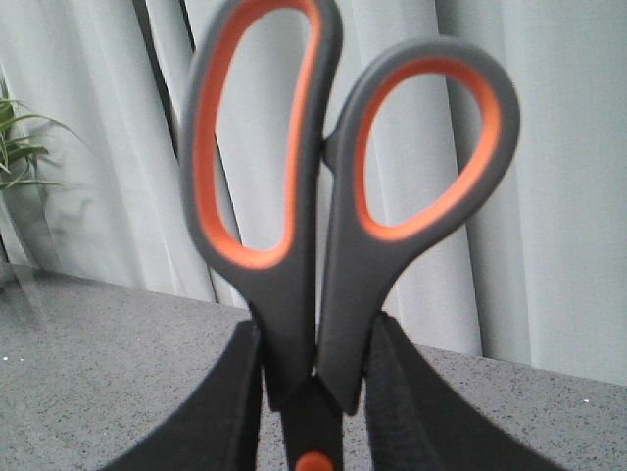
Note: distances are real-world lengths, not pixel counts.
Operator: Distance, the spot at (249, 70) to the spot at (216, 104)? Reply in plain English.
Robot: They're about 15.1 in apart.
Operator: Depth of the spot at (420, 396) from the viewer? Reply in plain English.
Robot: Its depth is about 3.1 in.
Operator: Tell me the distance from the camera to the spot at (20, 61). Reply in plain English.
Robot: 26.1 in, roughly.
Operator: the depth at the spot at (139, 26)? Reply in plain English.
Robot: That's 21.8 in.
Operator: Can you measure the spot at (169, 227) to the spot at (139, 26)? Reply in plain English.
Robot: approx 9.5 in
Operator: What is the true 3D distance from the spot at (76, 231) to the spot at (420, 396)? Reply in plain English.
Robot: Roughly 30.5 in.
Operator: Relative to the camera, is the spot at (76, 231) farther off than the spot at (169, 227)?
Robot: Yes
